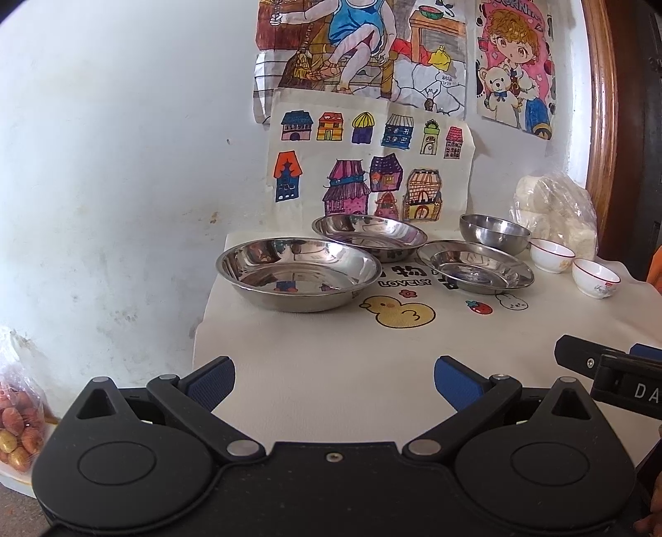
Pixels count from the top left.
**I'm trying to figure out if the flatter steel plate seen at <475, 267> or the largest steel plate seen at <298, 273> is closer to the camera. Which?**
the largest steel plate

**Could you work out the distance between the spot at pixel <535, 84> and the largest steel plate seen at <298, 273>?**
26.3 inches

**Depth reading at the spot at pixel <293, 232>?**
19.7 inches

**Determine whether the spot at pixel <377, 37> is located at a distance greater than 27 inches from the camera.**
no

